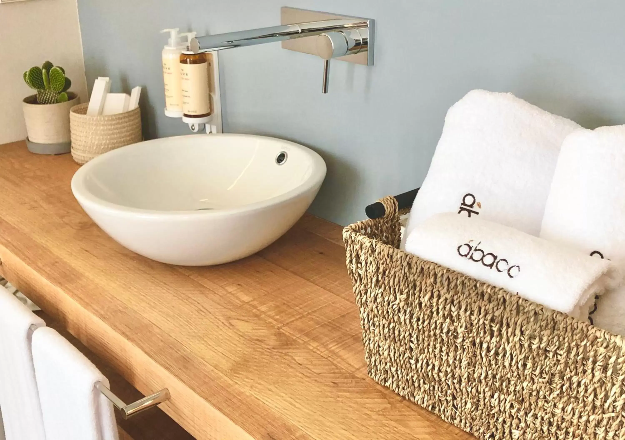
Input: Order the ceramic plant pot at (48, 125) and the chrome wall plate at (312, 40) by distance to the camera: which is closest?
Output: chrome wall plate
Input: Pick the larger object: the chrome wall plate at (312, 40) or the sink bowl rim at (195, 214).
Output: sink bowl rim
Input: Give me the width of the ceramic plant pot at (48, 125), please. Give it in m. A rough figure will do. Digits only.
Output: 0.1
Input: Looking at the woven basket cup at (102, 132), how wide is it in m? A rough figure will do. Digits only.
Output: 0.1
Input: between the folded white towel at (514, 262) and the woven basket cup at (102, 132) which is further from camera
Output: woven basket cup
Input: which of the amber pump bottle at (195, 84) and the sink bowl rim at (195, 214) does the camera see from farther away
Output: amber pump bottle
